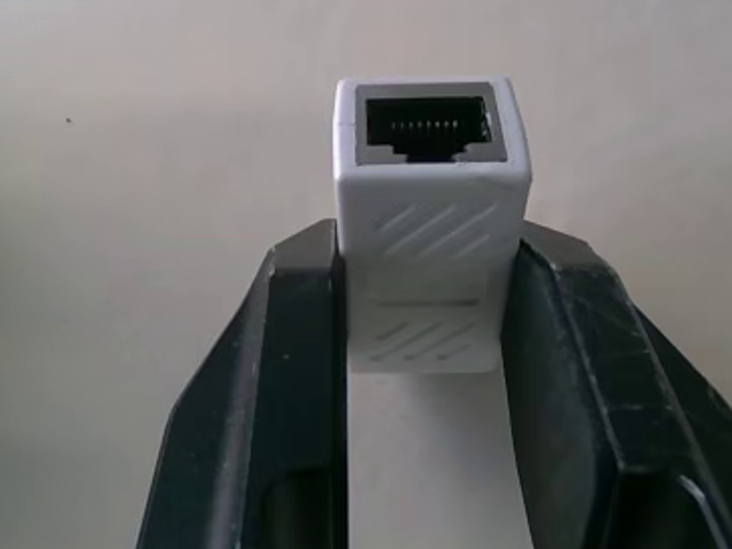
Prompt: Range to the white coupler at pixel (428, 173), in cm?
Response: 8.0cm from the camera.

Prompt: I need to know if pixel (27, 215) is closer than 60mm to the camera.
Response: No.

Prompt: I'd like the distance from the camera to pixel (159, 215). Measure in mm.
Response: That's 124mm.

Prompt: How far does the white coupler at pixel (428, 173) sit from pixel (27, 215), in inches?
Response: Around 3.0in, point to point.

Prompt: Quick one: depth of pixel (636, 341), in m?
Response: Somewhere near 0.071m.

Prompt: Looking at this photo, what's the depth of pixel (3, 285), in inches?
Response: The camera is 4.8in from pixel (3, 285).

